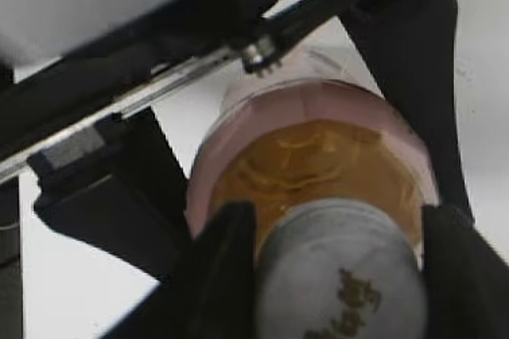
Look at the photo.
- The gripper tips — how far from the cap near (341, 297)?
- Close to 1.7 centimetres.
